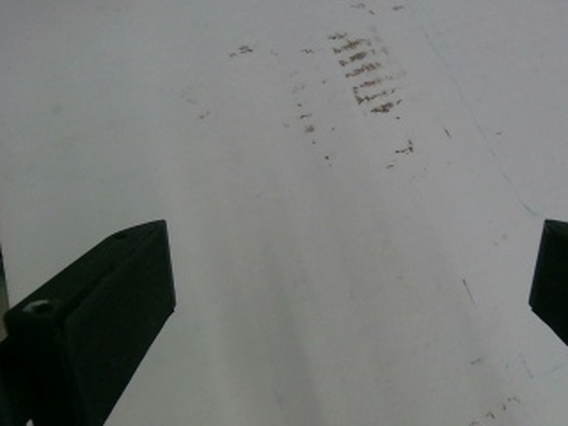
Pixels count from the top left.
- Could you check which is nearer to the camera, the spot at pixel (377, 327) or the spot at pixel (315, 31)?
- The spot at pixel (377, 327).
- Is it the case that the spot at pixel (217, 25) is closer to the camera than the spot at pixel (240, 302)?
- No.
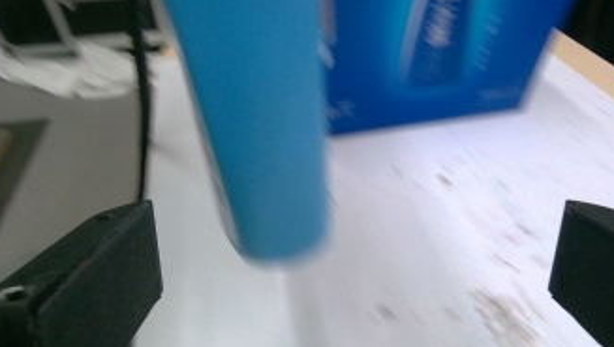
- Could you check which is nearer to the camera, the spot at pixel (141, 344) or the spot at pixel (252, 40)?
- The spot at pixel (252, 40).
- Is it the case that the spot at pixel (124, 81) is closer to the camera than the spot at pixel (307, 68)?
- No.
